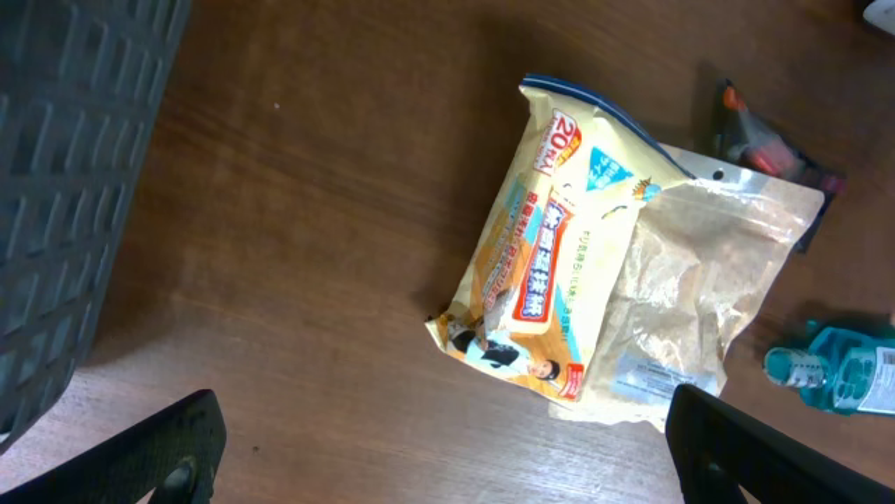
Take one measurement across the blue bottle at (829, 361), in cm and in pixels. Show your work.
True size ≈ 7.0 cm
Opposite edges: (829, 326), (829, 410)
Size in pixels = 410 - 326 = 84 px
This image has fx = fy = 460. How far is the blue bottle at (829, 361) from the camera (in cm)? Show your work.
Distance from the camera = focal length * true size / size in pixels = 460 * 7.0 / 84 = 38.3 cm
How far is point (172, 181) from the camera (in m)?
0.30
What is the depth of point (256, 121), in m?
0.30
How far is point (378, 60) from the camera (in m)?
0.31
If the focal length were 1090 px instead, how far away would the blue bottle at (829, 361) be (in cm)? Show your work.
Distance from the camera = focal length * true size / size in pixels = 1090 * 7.0 / 84 = 90.8 cm
